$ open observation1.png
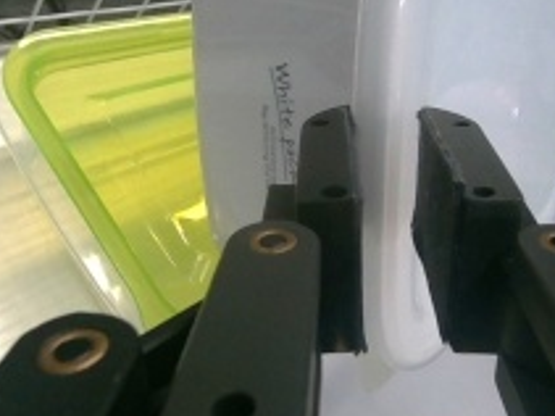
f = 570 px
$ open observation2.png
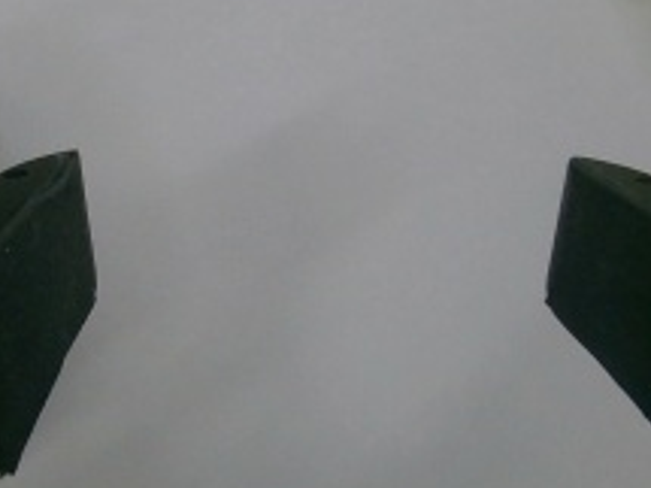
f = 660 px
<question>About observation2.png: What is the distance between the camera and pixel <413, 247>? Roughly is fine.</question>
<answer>20 cm.</answer>
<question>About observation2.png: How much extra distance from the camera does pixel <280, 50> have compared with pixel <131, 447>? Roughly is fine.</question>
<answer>5 cm.</answer>
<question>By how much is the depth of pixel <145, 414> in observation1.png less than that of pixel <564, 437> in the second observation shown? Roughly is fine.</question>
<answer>13 cm.</answer>
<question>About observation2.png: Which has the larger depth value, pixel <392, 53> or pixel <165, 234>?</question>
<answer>Pixel <392, 53>.</answer>
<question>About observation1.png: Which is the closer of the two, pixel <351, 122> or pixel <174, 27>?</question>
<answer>Pixel <351, 122>.</answer>
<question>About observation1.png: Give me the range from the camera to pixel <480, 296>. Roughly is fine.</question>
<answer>8 cm.</answer>
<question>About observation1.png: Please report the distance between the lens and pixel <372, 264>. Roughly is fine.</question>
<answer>11 cm.</answer>
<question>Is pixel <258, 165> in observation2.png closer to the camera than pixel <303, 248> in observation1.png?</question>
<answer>Nope.</answer>
